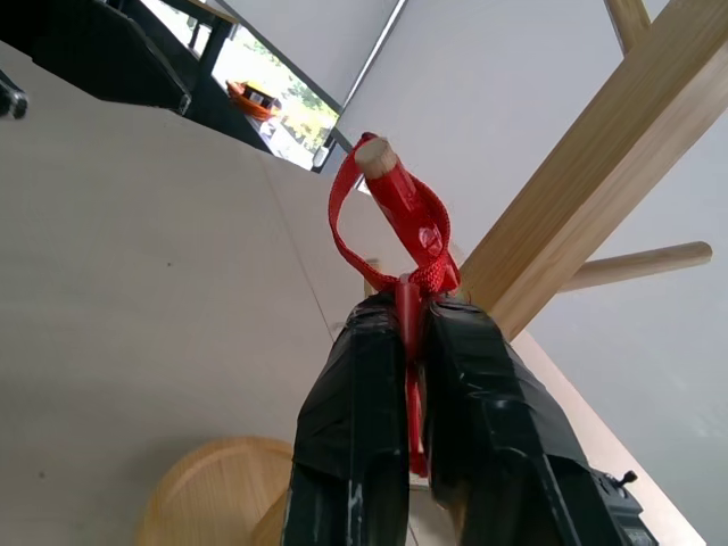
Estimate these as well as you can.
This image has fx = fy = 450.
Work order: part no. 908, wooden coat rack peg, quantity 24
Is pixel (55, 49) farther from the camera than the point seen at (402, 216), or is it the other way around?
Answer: pixel (55, 49)
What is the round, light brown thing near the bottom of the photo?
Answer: A round wooden base
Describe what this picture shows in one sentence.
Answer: A black gripper is at a wooden stand with pegs, with a red strap looped over one of the pegs and a pale wall and floor around it.
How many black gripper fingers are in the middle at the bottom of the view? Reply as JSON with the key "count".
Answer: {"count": 2}
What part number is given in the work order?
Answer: 908
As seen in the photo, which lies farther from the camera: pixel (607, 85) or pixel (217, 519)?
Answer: pixel (217, 519)
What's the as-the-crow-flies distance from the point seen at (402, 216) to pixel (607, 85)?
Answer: 3.1 inches
